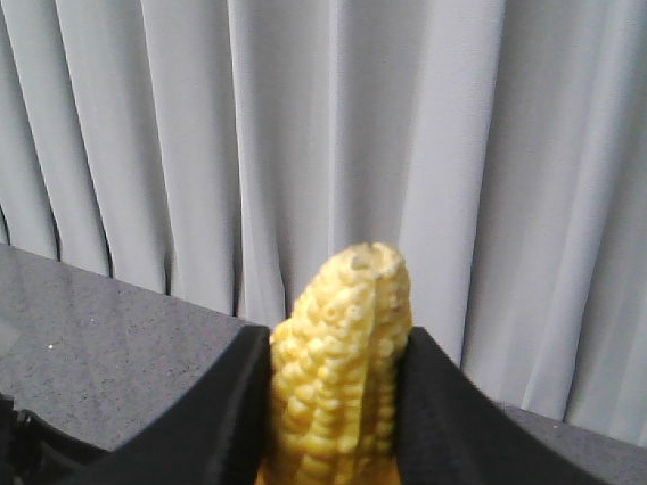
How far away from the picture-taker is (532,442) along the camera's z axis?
0.239 feet

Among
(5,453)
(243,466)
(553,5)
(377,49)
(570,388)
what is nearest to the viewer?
(243,466)

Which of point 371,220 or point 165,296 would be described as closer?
point 371,220

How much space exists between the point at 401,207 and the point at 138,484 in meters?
0.608

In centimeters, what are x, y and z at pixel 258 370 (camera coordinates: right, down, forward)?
(-1.1, 2.1, 9.4)

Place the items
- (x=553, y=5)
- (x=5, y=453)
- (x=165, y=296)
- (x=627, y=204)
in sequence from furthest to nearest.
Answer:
(x=165, y=296), (x=627, y=204), (x=553, y=5), (x=5, y=453)

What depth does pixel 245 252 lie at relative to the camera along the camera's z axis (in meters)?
0.797

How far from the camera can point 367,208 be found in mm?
691

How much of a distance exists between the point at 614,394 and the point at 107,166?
2.458ft

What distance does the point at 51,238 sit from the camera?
40.46 inches

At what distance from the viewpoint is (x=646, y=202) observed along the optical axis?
1.777ft

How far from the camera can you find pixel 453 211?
618 mm

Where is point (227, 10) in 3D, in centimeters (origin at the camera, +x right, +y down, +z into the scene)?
(-11.6, -28.0, 68.1)

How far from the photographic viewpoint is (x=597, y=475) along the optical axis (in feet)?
1.968

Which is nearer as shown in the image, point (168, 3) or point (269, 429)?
point (269, 429)

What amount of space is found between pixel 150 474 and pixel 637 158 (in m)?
0.570

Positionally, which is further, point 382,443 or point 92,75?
point 92,75

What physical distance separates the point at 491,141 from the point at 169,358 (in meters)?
0.514

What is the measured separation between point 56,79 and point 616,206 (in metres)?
0.768

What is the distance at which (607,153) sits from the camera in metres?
0.529

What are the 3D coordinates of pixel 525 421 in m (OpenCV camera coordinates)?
(0.239, 0.213, 0.675)

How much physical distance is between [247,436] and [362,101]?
0.587 meters

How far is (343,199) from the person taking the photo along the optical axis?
684 mm
